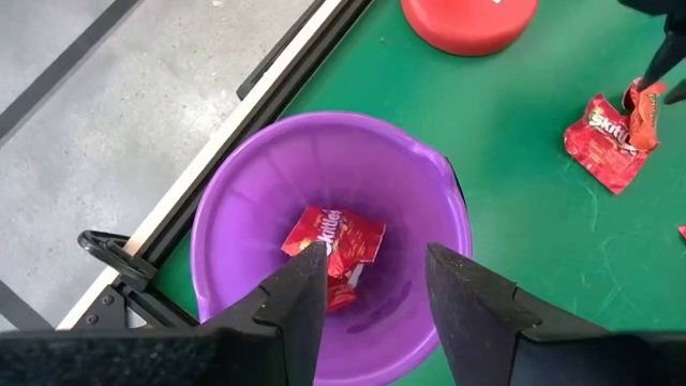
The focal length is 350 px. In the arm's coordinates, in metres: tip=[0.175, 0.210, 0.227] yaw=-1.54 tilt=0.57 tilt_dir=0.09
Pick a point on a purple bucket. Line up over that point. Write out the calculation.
Purple bucket: at (329, 160)
Going straight down, the gripper lands at: (367, 269)
Error right in the picture ≈ -0.029 m
Error up in the picture ≈ 0.080 m
Picture right, in the arm's axes = (cos(yaw), sin(yaw)) = (cos(-1.54), sin(-1.54)) = (0.031, -1.000)
Picture up, in the arm's axes = (-sin(yaw), cos(yaw)) = (1.000, 0.031)
Move = error right × picture right + error up × picture up = -0.029 × (0.031, -1.000) + 0.080 × (1.000, 0.031) = (0.079, 0.031) m
New position = tip + move = (0.175, 0.210) + (0.079, 0.031) = (0.254, 0.241) m
Distance to move = √(0.079² + 0.031²) = 0.085 m
Lined up before moving (within 0.02 m)? 0.085 ≥ 0.02, so no
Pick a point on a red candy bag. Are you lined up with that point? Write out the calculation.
Red candy bag: at (598, 146)
Going straight down, the gripper lands at: (367, 269)
Error right in the picture ≈ 0.235 m
Error up in the picture ≈ 0.119 m
Picture right, in the arm's axes = (cos(yaw), sin(yaw)) = (cos(-1.54), sin(-1.54)) = (0.031, -1.000)
Picture up, in the arm's axes = (-sin(yaw), cos(yaw)) = (1.000, 0.031)
Move = error right × picture right + error up × picture up = 0.235 × (0.031, -1.000) + 0.119 × (1.000, 0.031) = (0.126, -0.231) m
New position = tip + move = (0.175, 0.210) + (0.126, -0.231) = (0.301, -0.021) m
Distance to move = √(0.126² + (-0.231)²) = 0.263 m
Lined up (within 0.02 m)? 0.263 ≥ 0.02, so no
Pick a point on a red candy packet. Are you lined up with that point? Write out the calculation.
Red candy packet: at (351, 235)
Going straight down, the gripper lands at: (367, 269)
Error right in the picture ≈ -0.014 m
Error up in the picture ≈ 0.027 m
Picture right, in the arm's axes = (cos(yaw), sin(yaw)) = (cos(-1.54), sin(-1.54)) = (0.031, -1.000)
Picture up, in the arm's axes = (-sin(yaw), cos(yaw)) = (1.000, 0.031)
Move = error right × picture right + error up × picture up = -0.014 × (0.031, -1.000) + 0.027 × (1.000, 0.031) = (0.027, 0.015) m
New position = tip + move = (0.175, 0.210) + (0.027, 0.015) = (0.202, 0.225) m
Distance to move = √(0.027² + 0.015²) = 0.031 m
Lined up (within 0.02 m)? 0.031 ≥ 0.02, so no
